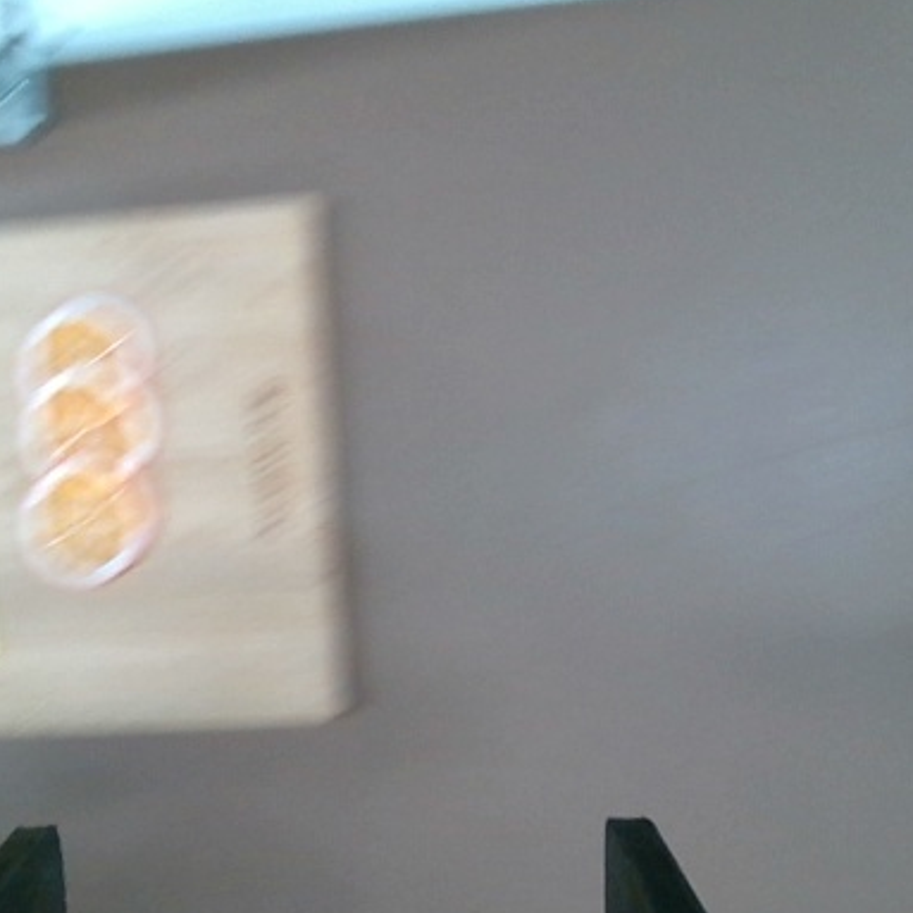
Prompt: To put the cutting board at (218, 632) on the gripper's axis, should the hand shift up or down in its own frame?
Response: Down.

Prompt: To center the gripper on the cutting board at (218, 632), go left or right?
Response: Left.

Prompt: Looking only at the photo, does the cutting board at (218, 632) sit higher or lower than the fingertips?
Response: Higher.

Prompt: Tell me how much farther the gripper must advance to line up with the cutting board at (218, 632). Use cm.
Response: 26.0 cm.

